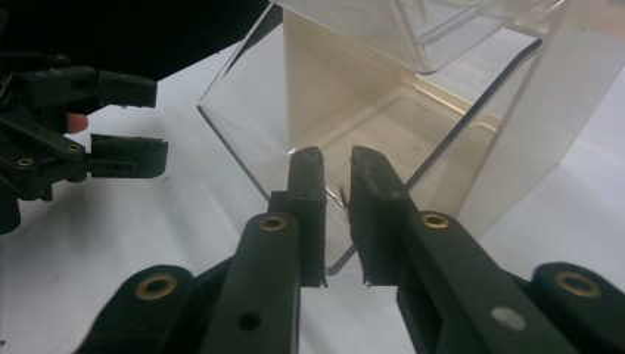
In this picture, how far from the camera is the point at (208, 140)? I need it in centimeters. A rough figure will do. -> 27
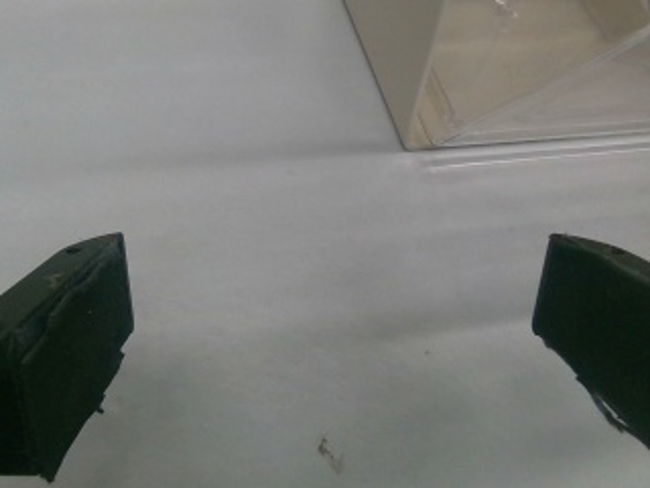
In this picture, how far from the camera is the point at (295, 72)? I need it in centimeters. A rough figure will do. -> 18
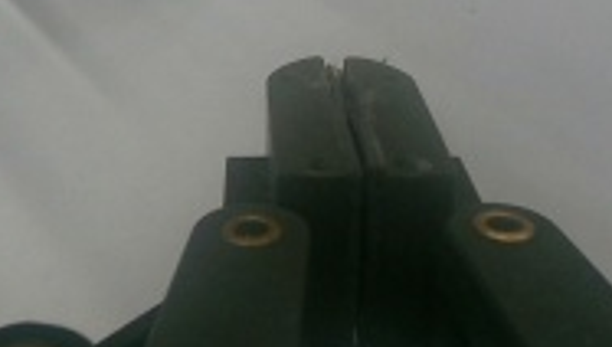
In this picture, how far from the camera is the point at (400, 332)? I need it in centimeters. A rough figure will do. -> 9
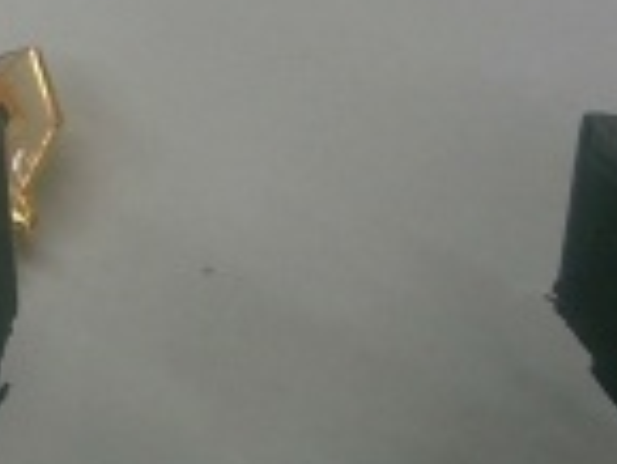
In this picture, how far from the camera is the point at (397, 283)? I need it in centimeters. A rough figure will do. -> 13
